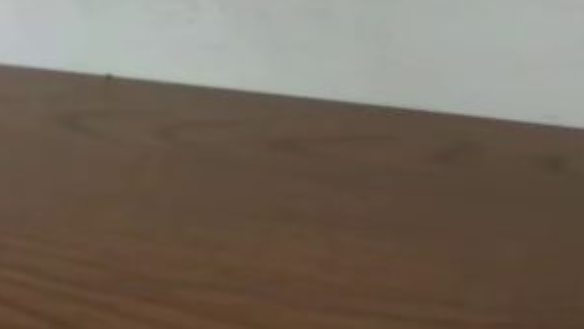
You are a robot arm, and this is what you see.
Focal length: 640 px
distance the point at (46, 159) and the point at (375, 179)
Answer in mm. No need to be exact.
About 253 mm
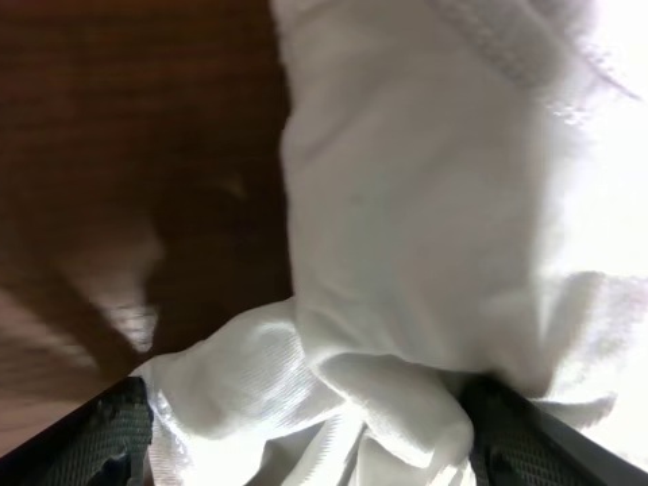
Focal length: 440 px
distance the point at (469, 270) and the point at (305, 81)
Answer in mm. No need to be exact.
About 49 mm
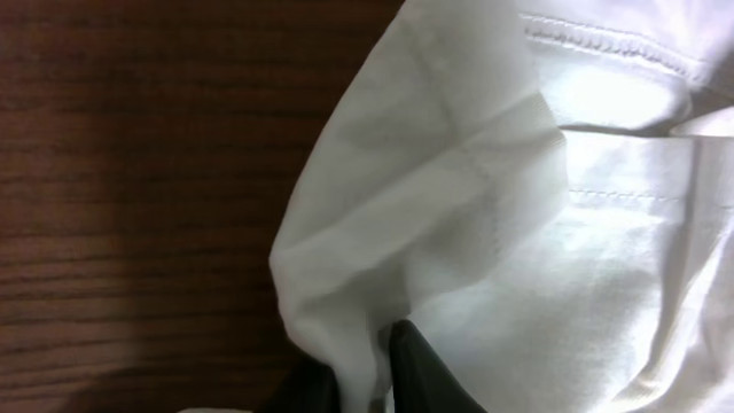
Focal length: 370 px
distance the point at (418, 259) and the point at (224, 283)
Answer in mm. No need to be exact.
About 47 mm
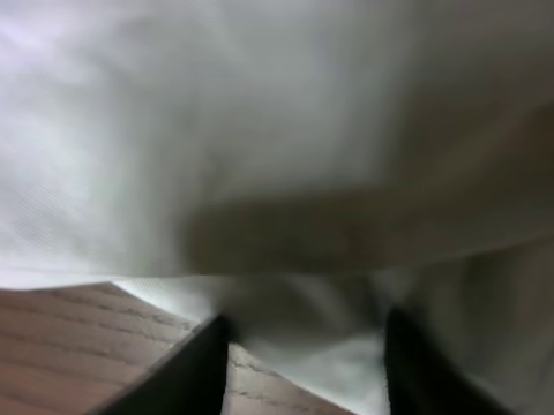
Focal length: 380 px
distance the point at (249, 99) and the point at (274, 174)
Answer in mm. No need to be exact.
About 17 mm
